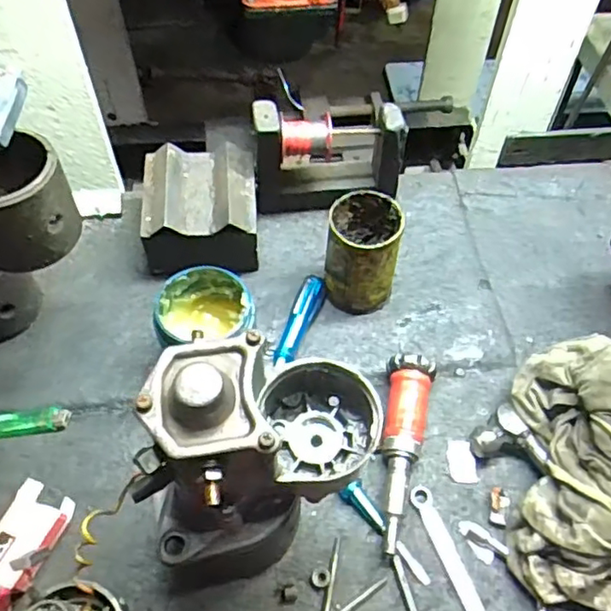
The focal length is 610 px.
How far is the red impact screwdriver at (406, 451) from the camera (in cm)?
56.5
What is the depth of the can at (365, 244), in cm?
64.3
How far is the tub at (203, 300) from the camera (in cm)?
59.3
